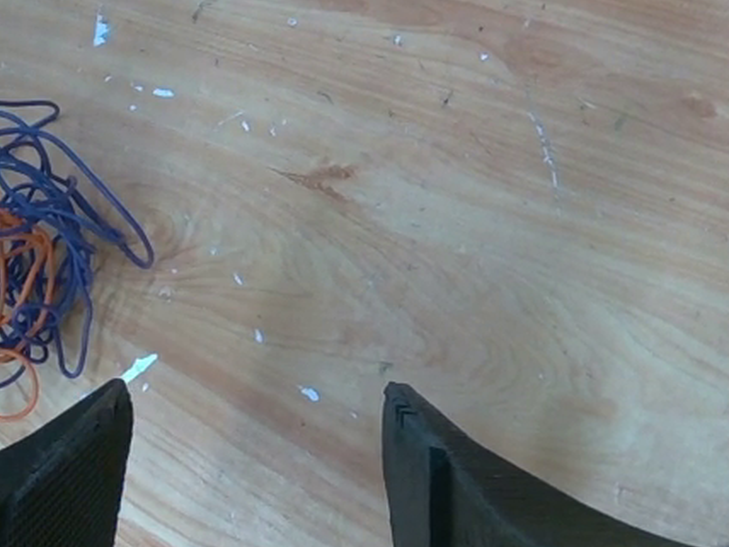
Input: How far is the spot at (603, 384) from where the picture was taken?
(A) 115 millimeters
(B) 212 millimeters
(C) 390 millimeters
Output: B
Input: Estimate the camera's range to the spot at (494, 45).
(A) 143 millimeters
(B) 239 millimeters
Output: B
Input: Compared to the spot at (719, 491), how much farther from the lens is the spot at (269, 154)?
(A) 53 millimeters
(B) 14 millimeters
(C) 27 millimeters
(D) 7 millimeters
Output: A
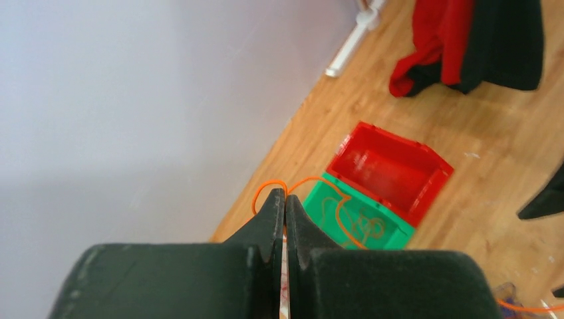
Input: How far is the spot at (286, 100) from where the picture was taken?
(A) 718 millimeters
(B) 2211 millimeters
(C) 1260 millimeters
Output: A
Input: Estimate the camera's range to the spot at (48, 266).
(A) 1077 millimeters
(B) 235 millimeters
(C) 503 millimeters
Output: C
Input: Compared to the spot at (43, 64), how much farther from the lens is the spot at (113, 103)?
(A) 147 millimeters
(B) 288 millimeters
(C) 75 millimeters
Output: C
